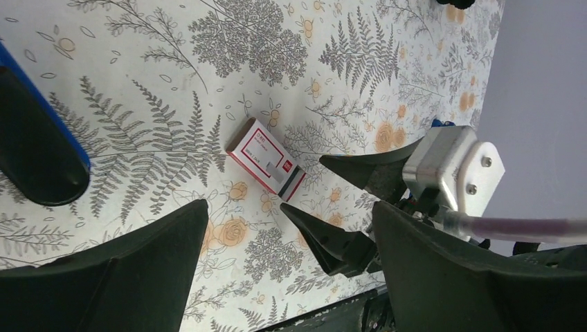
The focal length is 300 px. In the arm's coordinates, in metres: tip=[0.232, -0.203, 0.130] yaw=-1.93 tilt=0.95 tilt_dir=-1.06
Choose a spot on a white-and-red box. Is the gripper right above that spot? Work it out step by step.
White-and-red box: pixel (253, 149)
Where the gripper would land: (189, 169)
Error right in the picture ≈ 0.055 m
Error up in the picture ≈ 0.012 m
Picture right, in the arm's axes = (cos(yaw), sin(yaw)) = (cos(-1.93), sin(-1.93)) = (-0.352, -0.936)
Picture up, in the arm's axes = (-sin(yaw), cos(yaw)) = (0.936, -0.352)
Move = error right × picture right + error up × picture up = 0.055 × (-0.352, -0.936) + 0.012 × (0.936, -0.352) = (-0.008, -0.056) m
Goal = tip + move = (0.232, -0.203) + (-0.008, -0.056) = (0.224, -0.259) m
Distance to move = √((-0.008)² + (-0.056)²) = 0.057 m
Lined up (within 0.02 m)? 0.057 ≥ 0.02, so no
